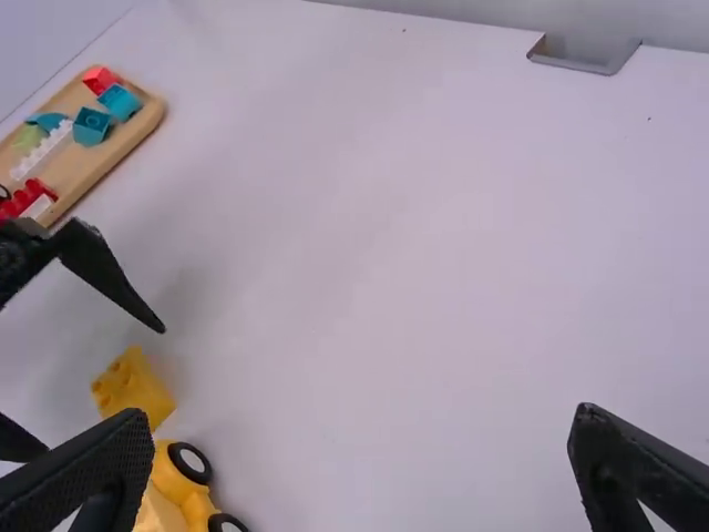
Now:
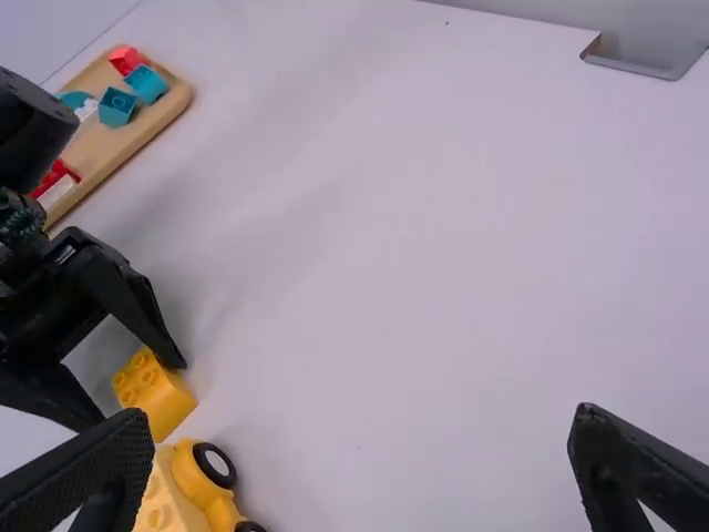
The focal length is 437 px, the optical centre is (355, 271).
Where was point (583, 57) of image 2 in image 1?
[529, 56]
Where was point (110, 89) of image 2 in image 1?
[83, 109]
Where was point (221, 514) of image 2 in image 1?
[195, 508]
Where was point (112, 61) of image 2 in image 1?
[86, 82]
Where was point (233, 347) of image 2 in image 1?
[207, 350]
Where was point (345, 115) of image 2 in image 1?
[310, 123]
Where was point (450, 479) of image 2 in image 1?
[412, 460]
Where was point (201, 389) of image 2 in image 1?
[180, 391]
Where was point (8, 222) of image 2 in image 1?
moved
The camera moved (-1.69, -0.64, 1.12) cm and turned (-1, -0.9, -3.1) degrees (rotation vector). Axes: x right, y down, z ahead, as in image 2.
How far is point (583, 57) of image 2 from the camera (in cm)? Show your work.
Same point in image 1: (529, 56)
Lens distortion: small
With the camera's turn undone = (529, 56) rotated by (1, 0.9, 3.1) degrees = (550, 55)
Disparity in x = 550 − 583 = -33 px
Pixels from centre = 550 − 355 = 195 px
Depth = (focal length × move right − pixels from centre × move ahead) ÷ disparity = (437 × (-1.69) − 195 × 1.12) ÷ (-33) = (-738.53 − 218.4) ÷ (-33) = -956.93 ÷ (-33) = 29.0 cm
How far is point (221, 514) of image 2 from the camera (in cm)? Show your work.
Same point in image 1: (195, 508)
Lens distortion: small
With the camera's turn undone = (195, 508) rotated by (1, 0.9, 3.1) degrees = (192, 488)
Disparity in x = 192 − 221 = -29 px
Pixels from centre = 192 − 355 = -163 px
Depth = (focal length × move right − pixels from centre × move ahead) ÷ disparity = (437 × (-1.69) − (-163) × 1.12) ÷ (-29) = (-738.53 − (-182.56)) ÷ (-29) = -555.97 ÷ (-29) = 19.2 cm
